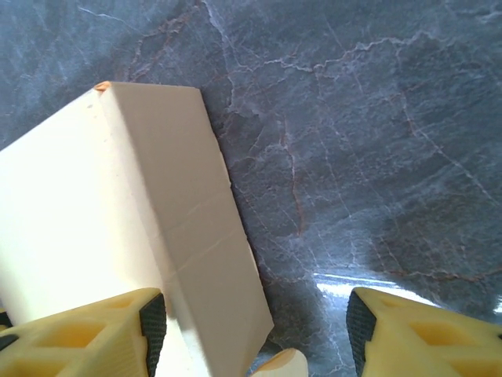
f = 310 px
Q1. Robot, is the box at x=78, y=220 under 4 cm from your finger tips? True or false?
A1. false

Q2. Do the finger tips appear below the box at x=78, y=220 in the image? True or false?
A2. true

